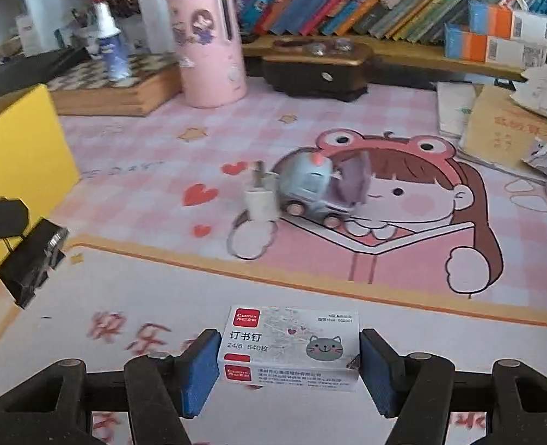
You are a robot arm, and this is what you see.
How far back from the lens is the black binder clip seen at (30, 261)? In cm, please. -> 17.5cm
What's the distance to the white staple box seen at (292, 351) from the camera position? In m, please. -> 0.130m
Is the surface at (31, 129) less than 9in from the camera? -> no
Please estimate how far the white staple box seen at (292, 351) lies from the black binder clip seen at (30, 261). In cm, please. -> 13.6cm
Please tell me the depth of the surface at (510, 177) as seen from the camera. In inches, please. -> 12.9in
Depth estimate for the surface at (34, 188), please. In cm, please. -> 34.4cm
